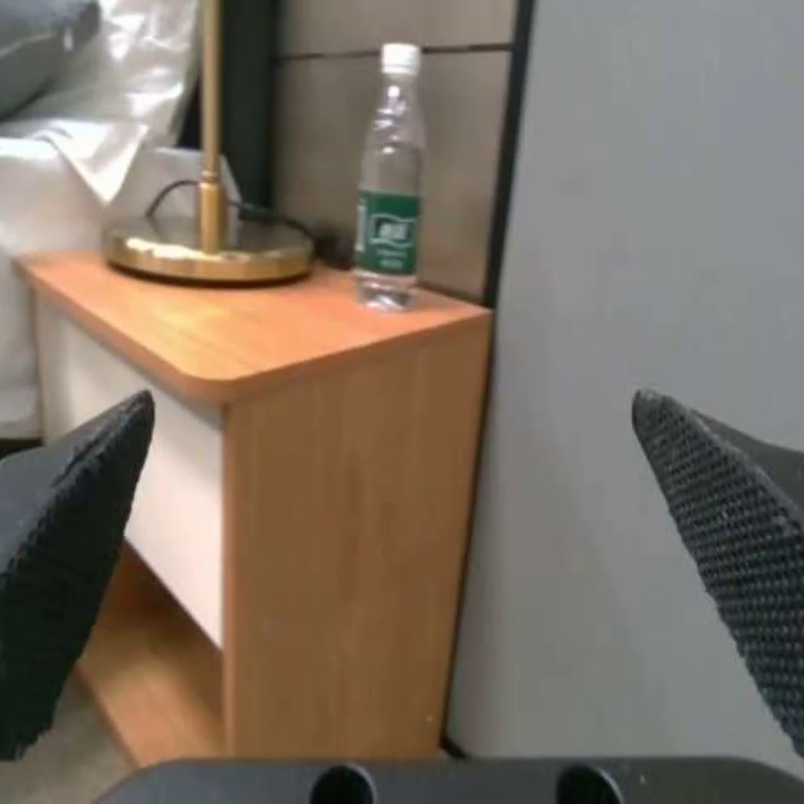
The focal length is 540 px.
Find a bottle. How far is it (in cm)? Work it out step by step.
Pixel: (390, 182)
Edge pixels: (360, 174), (422, 178)
Size in the image = √((422 − 360)² + (178 − 174)²) = 62 px
Actual size ≈ 5.8 cm
Depth = focal length × actual size ÷ size in the image = 540 × 5.8 ÷ 62 = 50.5 cm
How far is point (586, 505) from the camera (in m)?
0.529
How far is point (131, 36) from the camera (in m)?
0.653
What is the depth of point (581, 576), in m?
0.542
